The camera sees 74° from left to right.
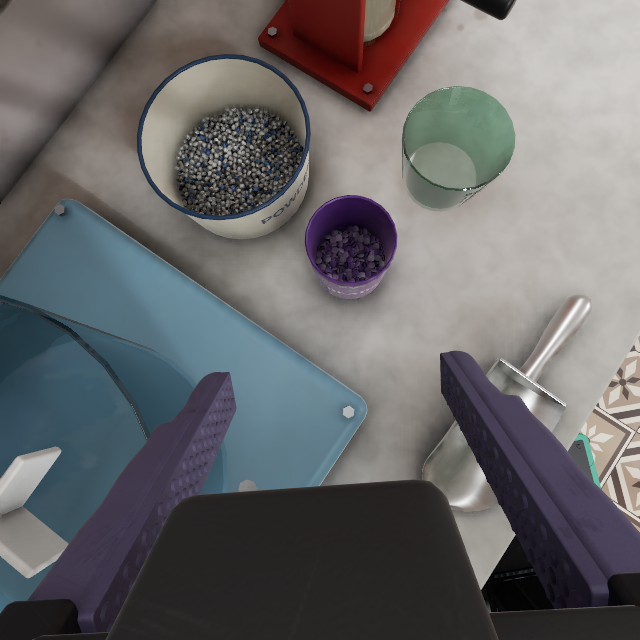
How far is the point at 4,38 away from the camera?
360 mm

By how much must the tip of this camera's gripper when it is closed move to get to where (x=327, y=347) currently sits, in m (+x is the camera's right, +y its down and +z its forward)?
(0.001, 0.002, 0.238)

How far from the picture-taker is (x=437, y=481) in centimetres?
37.9

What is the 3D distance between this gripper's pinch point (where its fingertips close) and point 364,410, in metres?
0.193

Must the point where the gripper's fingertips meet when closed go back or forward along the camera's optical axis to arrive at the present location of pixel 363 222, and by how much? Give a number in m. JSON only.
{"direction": "forward", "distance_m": 0.211}

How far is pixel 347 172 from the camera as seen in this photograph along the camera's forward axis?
0.425 metres

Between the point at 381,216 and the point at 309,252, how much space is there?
0.066m

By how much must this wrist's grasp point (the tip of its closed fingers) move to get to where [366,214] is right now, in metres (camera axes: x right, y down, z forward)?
(0.033, -0.113, 0.192)

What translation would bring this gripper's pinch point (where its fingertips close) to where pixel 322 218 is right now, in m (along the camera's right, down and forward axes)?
(-0.004, -0.108, 0.185)

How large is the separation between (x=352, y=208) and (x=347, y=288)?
69 millimetres

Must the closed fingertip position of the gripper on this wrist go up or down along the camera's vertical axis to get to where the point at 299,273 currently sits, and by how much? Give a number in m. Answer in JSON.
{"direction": "up", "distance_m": 0.069}

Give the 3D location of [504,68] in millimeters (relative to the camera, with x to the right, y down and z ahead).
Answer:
(186, -254, 429)

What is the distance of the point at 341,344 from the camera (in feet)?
1.326

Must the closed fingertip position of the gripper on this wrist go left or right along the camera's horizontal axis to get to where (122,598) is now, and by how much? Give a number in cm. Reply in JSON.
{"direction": "left", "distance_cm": 4.3}

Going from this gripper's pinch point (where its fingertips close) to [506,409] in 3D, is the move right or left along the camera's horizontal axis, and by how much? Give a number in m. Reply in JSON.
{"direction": "right", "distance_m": 0.045}

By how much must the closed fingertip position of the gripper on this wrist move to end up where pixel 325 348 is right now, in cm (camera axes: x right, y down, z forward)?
(-0.1, 0.3, 23.8)

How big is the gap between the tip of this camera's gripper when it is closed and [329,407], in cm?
18.7

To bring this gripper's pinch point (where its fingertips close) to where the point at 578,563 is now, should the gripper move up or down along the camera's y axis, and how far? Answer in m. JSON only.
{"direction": "down", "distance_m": 0.017}

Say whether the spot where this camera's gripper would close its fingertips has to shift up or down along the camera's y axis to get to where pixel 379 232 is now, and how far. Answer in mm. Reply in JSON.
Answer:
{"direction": "up", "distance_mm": 101}

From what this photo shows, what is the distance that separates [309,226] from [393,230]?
6.5cm
